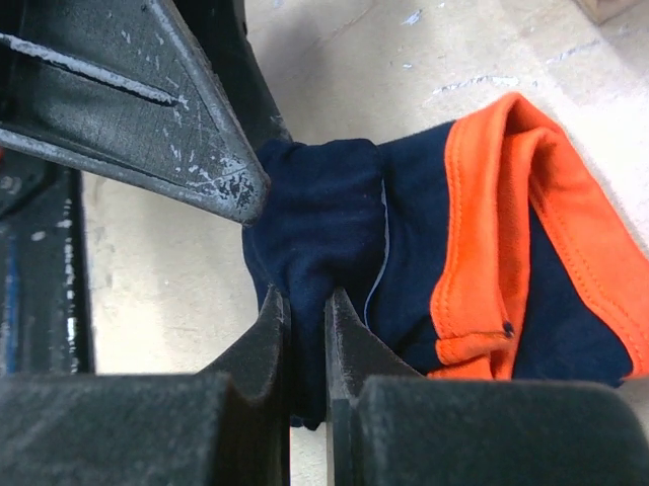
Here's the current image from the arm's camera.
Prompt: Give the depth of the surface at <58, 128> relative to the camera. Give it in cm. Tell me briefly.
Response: From the lens, the surface at <58, 128> is about 11.2 centimeters away.

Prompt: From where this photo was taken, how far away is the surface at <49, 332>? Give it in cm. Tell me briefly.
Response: Looking through the camera, the surface at <49, 332> is about 26.0 centimeters away.

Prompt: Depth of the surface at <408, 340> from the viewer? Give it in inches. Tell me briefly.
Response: The surface at <408, 340> has a depth from the camera of 5.3 inches.

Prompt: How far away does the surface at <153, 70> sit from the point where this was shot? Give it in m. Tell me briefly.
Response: Measured from the camera, the surface at <153, 70> is 0.107 meters away.

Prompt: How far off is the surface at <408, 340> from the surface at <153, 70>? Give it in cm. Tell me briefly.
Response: distance from the surface at <153, 70> to the surface at <408, 340> is roughly 10.2 centimeters

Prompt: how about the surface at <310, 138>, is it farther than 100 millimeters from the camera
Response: Yes.

